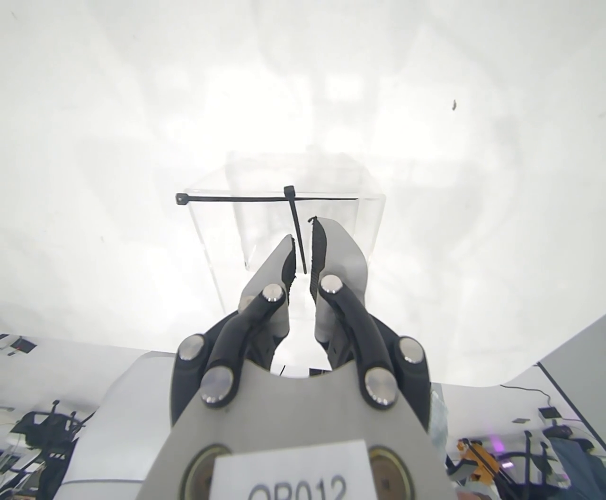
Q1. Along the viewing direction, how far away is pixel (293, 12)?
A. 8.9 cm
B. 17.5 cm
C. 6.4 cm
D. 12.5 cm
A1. A. 8.9 cm

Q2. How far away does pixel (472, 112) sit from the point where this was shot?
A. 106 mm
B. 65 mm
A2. A. 106 mm

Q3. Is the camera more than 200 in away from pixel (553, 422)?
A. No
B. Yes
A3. A. No

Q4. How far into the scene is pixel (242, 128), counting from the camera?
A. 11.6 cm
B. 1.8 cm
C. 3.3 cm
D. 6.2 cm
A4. A. 11.6 cm

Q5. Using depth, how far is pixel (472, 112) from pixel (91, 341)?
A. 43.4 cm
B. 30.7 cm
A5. A. 43.4 cm

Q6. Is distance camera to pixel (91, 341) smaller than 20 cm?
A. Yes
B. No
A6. B. No

